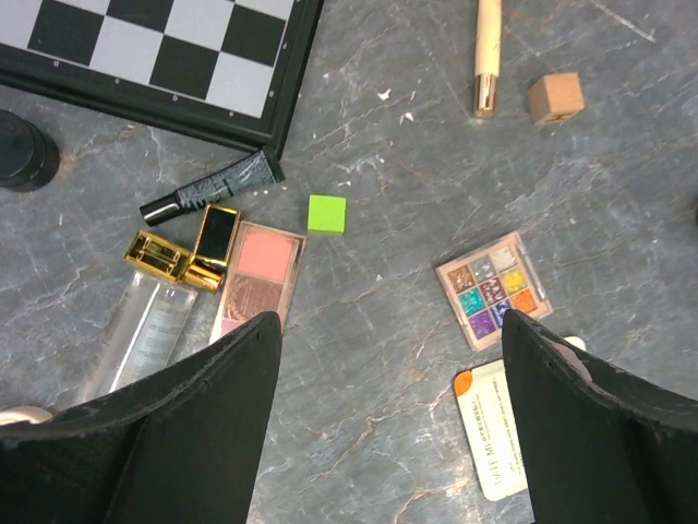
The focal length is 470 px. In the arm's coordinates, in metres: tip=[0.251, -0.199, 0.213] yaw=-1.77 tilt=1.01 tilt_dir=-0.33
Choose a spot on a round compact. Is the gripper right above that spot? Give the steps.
Round compact: at (1, 150)
Going straight down, the gripper lands at: (339, 319)
Offset right in the picture: about -0.209 m
Offset up in the picture: about 0.104 m
Picture right, in the arm's axes = (cos(yaw), sin(yaw)) = (cos(-1.77), sin(-1.77)) = (-0.198, -0.980)
Picture up, in the arm's axes = (-sin(yaw), cos(yaw)) = (0.980, -0.198)
Move = offset right * picture right + offset up * picture up = -0.209 * (-0.198, -0.980) + 0.104 * (0.980, -0.198) = (0.143, 0.184) m
New position = tip + move = (0.251, -0.199) + (0.143, 0.184) = (0.394, -0.015) m
Length of the move = sqrt(0.143^2 + 0.184^2) = 0.233 m
Lined up (within 0.02 m)? 0.233 >= 0.02, so no
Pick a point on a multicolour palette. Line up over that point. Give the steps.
Multicolour palette: at (489, 278)
Going straight down, the gripper lands at: (339, 319)
Offset right in the picture: about 0.113 m
Offset up in the picture: about 0.030 m
Picture right, in the arm's axes = (cos(yaw), sin(yaw)) = (cos(-1.77), sin(-1.77)) = (-0.198, -0.980)
Picture up, in the arm's axes = (-sin(yaw), cos(yaw)) = (0.980, -0.198)
Move = offset right * picture right + offset up * picture up = 0.113 * (-0.198, -0.980) + 0.030 * (0.980, -0.198) = (0.007, -0.117) m
New position = tip + move = (0.251, -0.199) + (0.007, -0.117) = (0.258, -0.316) m
Length of the move = sqrt(0.007^2 + (-0.117)^2) = 0.117 m
Lined up to begin with (within 0.02 m)? 0.117 >= 0.02, so no
